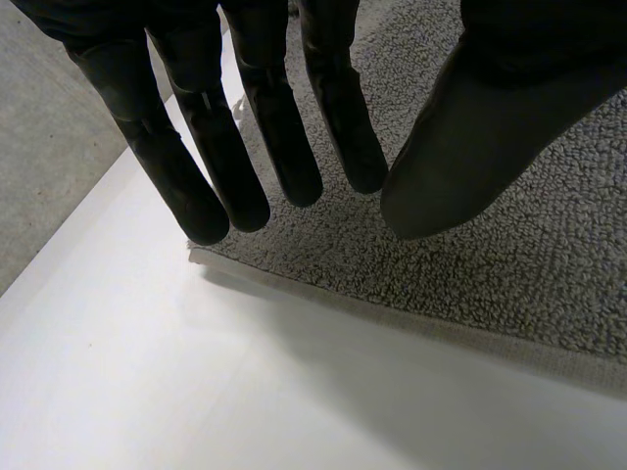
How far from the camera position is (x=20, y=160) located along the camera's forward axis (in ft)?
1.784

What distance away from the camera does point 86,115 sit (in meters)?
0.590

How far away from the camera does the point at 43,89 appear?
1.804ft

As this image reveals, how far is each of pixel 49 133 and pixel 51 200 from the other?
98mm

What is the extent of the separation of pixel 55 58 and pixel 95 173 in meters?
0.171

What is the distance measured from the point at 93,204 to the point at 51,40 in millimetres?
243

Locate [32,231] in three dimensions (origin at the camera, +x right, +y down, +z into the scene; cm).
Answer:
(-41.8, -1.0, 56.6)

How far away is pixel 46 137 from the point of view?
0.561m

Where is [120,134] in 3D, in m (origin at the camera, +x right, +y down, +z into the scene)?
(-0.317, -0.170, 0.626)

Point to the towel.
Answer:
(510,255)

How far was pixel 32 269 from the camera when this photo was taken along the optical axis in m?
0.535

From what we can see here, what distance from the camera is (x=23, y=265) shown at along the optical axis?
1.845 feet

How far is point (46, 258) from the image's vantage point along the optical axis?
528 millimetres

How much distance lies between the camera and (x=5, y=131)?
529mm
